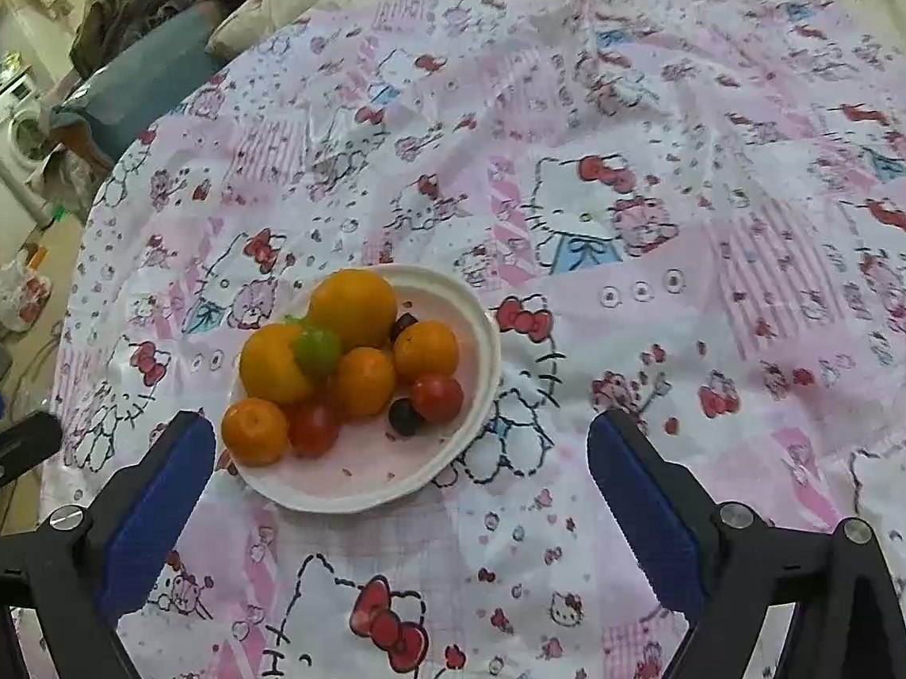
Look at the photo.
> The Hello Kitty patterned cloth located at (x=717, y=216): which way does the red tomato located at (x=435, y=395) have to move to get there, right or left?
right
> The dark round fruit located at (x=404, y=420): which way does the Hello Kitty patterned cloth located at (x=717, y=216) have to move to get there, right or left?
left
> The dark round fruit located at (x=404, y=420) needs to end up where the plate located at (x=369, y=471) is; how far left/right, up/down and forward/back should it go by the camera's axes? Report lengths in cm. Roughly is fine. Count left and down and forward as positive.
+2, +3, -1
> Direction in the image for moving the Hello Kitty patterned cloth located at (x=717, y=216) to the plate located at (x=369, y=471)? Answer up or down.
down
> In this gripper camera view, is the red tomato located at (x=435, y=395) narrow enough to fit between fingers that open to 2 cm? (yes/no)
No.
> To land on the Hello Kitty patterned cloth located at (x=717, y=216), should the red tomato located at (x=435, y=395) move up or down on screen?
up
